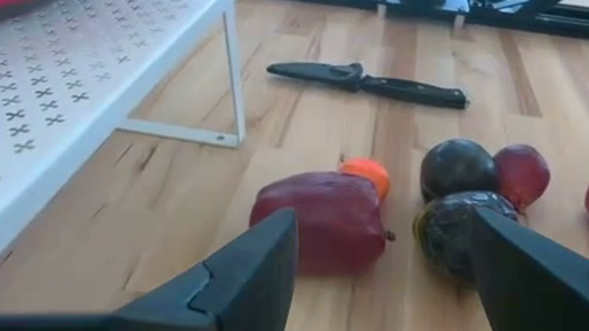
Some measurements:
the red fruit @ [522, 165] L-R distance from jaws (cm; count right as positive) = 11.4
the slim black knife approach depth from the gripper tips (cm) = 34.3
the dark fruit @ [459, 166] distance (gripper tips) (cm) = 20.0
axial distance tip to the red fruit @ [522, 165] (cm) = 19.8
TCP approach offset of the maroon fruit @ [335, 200] (cm) = 13.5
